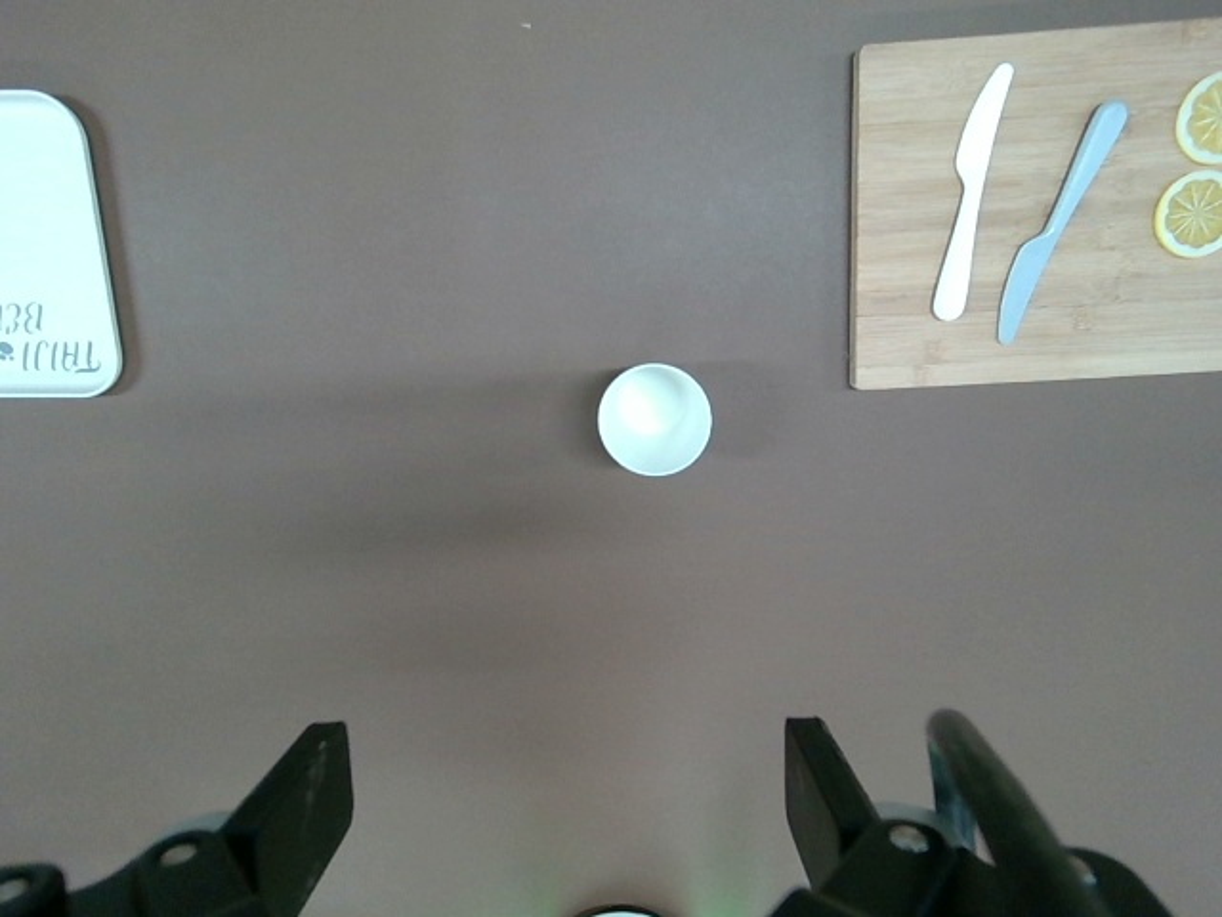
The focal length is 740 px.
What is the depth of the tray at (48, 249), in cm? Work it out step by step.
Physical size: about 21.6 cm
Opposite edges: (62, 102), (62, 396)
Size in pixels = 396 - 102 = 294 px
Distance from the camera = focal length * physical size / size in pixels = 740 * 21.6 / 294 = 54.4 cm
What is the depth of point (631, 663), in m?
0.621
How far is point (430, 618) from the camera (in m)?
0.615
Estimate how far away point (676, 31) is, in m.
0.512
